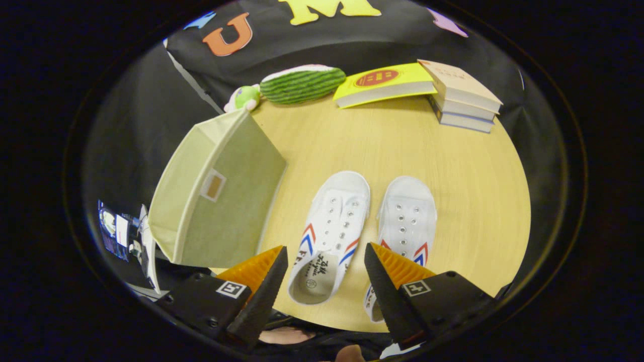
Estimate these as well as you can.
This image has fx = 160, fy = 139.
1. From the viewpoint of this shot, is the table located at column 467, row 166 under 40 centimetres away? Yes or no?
Yes.
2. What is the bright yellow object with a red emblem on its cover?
It is a book.
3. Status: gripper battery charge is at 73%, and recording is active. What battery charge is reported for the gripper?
73%
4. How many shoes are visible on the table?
Two shoes
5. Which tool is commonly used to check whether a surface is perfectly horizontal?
A spirit level
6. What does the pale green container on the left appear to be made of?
Fabric
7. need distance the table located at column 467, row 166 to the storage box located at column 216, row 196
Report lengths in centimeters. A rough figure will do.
Approximately 44 centimetres.
